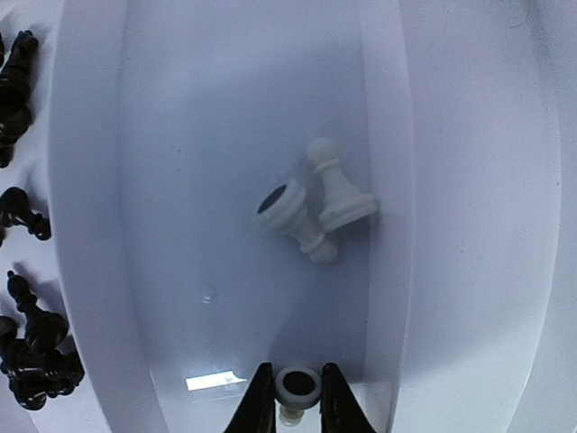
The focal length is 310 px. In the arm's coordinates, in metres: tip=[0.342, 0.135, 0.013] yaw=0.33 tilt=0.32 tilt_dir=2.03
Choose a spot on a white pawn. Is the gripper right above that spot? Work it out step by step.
White pawn: at (347, 205)
Spot straight below the gripper: (298, 378)
Offset right in the picture ~ 0.013 m
Offset up in the picture ~ 0.058 m
Picture right, in the arm's axes = (cos(yaw), sin(yaw)) = (cos(0.33), sin(0.33)) = (0.946, 0.324)
Picture up, in the arm's axes = (-sin(yaw), cos(yaw)) = (-0.324, 0.946)
Move = offset right * picture right + offset up * picture up = 0.013 * (0.946, 0.324) + 0.058 * (-0.324, 0.946) = (-0.006, 0.059) m
Target = tip + move = (0.342, 0.135) + (-0.006, 0.059) = (0.336, 0.194) m
Length of the move = sqrt((-0.006)**2 + 0.059**2) = 0.059 m
Lined up (within 0.02 m)? 0.059 >= 0.02, so no
